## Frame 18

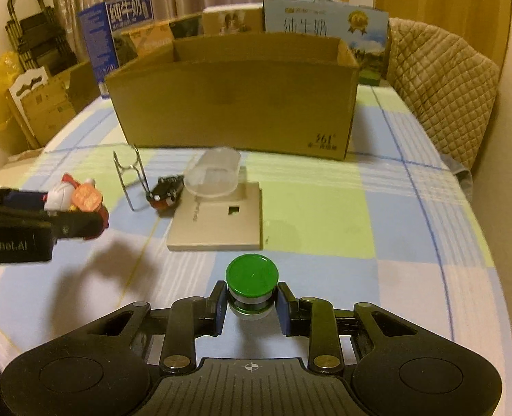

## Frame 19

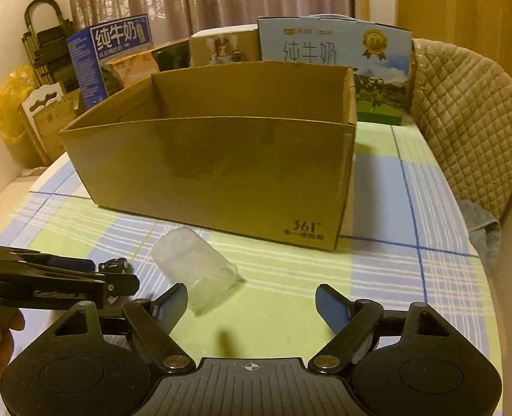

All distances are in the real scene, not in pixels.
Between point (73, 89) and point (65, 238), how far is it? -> 1726 millimeters.
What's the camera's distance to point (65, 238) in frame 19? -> 282 millimeters.
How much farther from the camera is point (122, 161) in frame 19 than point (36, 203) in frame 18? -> 79 millimeters.
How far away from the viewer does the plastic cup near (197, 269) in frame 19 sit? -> 203 millimeters.
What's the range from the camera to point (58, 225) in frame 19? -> 302 millimeters.
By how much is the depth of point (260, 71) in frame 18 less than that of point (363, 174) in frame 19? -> 70 millimeters.
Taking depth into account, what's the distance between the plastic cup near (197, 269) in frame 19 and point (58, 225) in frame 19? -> 270 millimeters.
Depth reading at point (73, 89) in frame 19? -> 1329 millimeters.
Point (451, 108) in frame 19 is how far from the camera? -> 420 millimeters.
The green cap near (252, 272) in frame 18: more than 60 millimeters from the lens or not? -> Yes.
